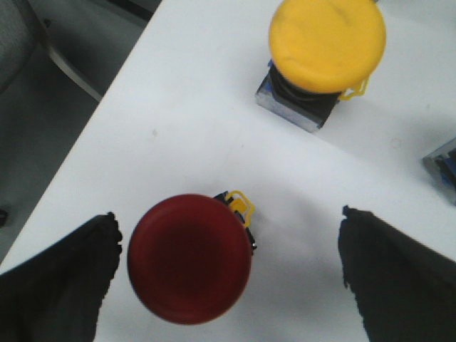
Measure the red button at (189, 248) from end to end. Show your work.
Actual size ≈ 3.7 cm
Endpoints: (189, 194), (189, 323)
Size in the image = 323 − 194 = 129 px
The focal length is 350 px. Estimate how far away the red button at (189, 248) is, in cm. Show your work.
Depth = focal length × actual size ÷ size in the image = 350 × 3.7 ÷ 129 = 10.0 cm
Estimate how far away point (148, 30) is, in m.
0.196
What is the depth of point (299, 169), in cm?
18.2
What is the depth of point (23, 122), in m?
0.984
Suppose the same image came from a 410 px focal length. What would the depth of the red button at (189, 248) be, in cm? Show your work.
Depth = focal length × actual size ÷ size in the image = 410 × 3.7 ÷ 129 = 11.8 cm
